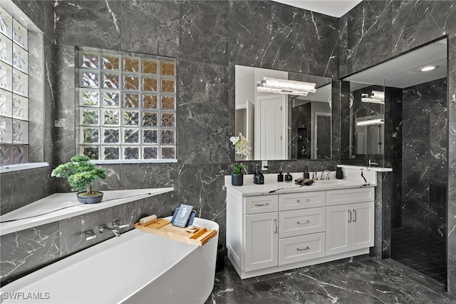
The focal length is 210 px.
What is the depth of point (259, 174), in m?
2.453
